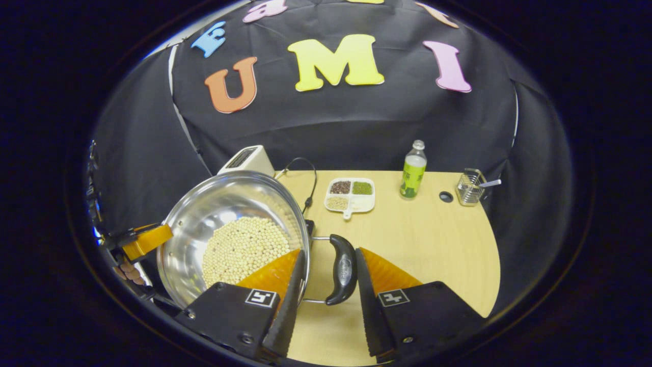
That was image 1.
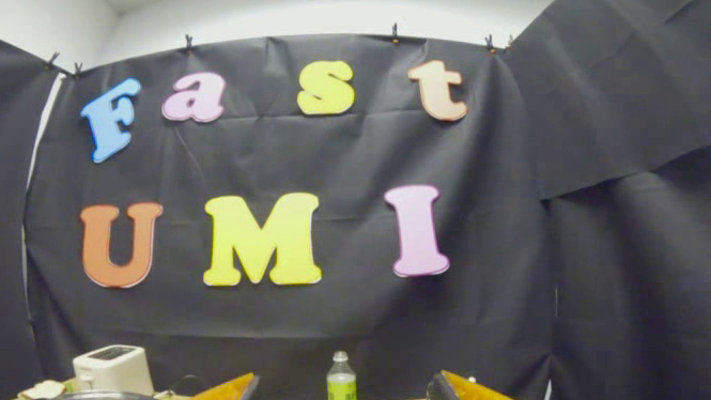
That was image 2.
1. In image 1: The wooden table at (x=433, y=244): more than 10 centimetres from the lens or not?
yes
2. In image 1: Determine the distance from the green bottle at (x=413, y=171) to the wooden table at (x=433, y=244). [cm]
23.6 centimetres
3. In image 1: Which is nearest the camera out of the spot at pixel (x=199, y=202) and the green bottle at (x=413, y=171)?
the spot at pixel (x=199, y=202)
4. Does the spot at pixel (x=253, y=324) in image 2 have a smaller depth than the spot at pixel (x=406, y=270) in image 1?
no
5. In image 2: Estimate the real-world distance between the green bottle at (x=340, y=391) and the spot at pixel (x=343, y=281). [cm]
38.8 centimetres
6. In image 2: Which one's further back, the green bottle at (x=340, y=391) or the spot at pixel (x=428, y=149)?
the spot at pixel (x=428, y=149)
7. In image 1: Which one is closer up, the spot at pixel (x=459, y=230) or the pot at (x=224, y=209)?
the pot at (x=224, y=209)
